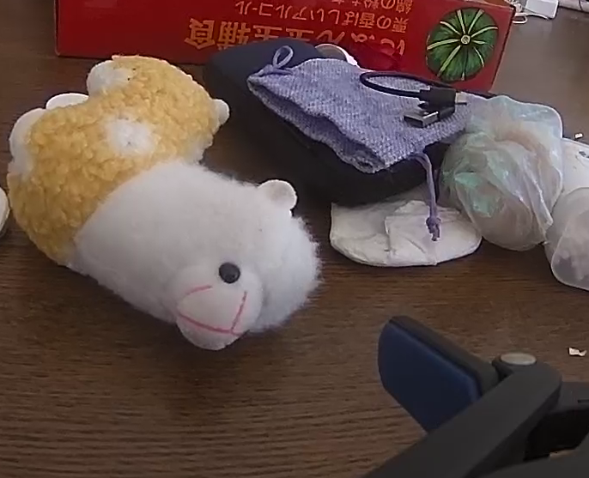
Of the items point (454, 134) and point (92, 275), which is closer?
point (92, 275)

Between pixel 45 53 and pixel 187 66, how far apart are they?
0.098 meters

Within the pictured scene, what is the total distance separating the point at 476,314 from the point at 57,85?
271 mm

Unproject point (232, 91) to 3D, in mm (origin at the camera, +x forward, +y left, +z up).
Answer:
(335, 32, 78)

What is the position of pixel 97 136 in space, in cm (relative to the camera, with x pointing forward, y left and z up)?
(21.1, 6.7, 3.5)

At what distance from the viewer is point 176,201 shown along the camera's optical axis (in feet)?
0.685

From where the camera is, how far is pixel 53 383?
19.4cm

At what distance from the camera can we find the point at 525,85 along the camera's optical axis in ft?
1.698

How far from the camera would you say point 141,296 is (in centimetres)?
20.6

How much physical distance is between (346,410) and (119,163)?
0.113m

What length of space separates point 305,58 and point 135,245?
0.614 ft

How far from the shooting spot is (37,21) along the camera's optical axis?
44.6 centimetres

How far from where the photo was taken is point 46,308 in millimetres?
219

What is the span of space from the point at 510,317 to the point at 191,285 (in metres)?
0.145

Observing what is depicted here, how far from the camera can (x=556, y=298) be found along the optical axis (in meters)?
0.284

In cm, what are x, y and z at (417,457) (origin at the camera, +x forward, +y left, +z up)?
(7.6, -1.6, -2.7)

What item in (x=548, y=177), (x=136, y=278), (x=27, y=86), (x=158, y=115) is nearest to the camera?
(x=136, y=278)

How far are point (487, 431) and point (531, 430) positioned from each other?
1.2 centimetres

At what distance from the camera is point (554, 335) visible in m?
0.262

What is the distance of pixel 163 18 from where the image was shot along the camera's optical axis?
38.9 cm

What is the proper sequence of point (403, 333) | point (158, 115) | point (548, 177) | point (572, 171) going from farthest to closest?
point (572, 171) → point (548, 177) → point (158, 115) → point (403, 333)

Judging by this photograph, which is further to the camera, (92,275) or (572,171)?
(572,171)

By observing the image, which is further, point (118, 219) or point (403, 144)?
point (403, 144)
